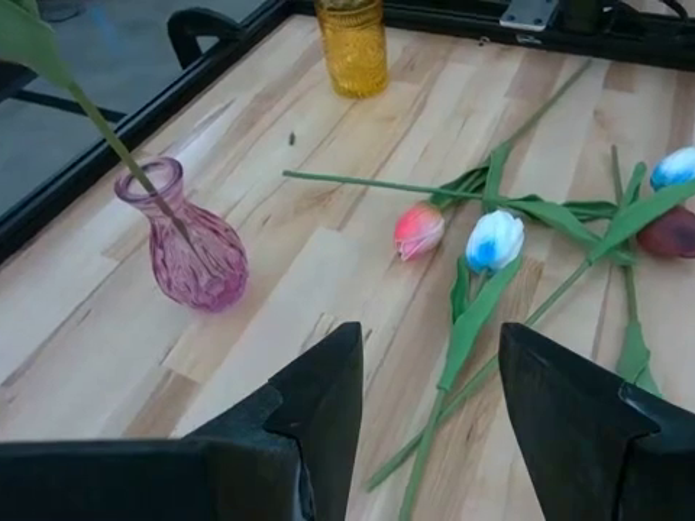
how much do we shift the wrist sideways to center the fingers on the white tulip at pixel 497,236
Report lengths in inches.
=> 2.5 inches right
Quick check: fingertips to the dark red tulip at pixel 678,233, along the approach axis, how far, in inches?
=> approx. 8.1 inches
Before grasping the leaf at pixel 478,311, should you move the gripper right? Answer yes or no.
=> yes
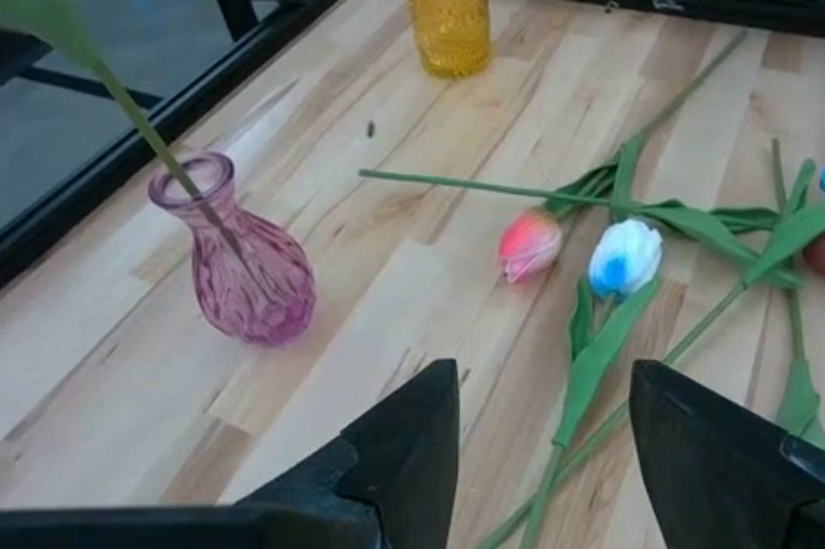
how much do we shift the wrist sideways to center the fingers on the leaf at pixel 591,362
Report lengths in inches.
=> 1.6 inches right
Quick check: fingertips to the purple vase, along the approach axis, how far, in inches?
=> approx. 7.1 inches
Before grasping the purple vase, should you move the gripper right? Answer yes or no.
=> no
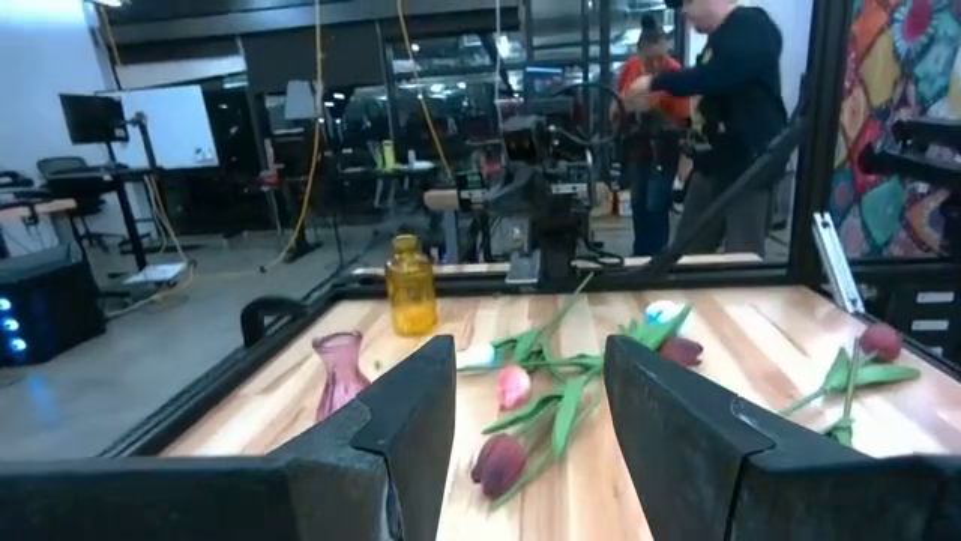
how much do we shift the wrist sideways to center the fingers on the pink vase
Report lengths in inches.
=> 4.7 inches left
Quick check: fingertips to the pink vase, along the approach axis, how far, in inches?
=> approx. 8.8 inches
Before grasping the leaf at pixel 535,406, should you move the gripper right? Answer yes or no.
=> yes
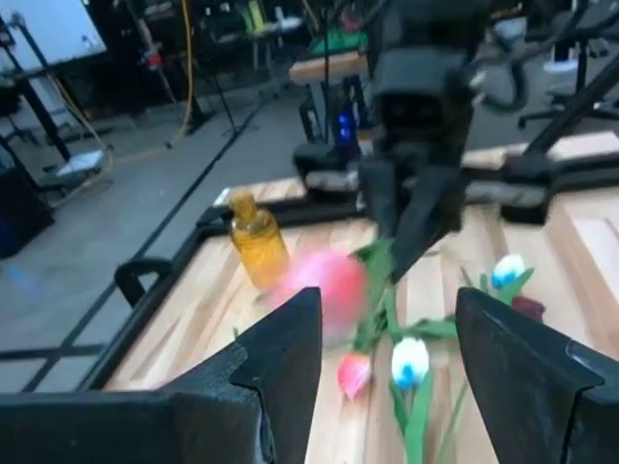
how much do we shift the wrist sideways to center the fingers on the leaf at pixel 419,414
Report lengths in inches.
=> 1.9 inches right
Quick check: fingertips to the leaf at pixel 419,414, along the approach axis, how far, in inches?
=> approx. 7.5 inches
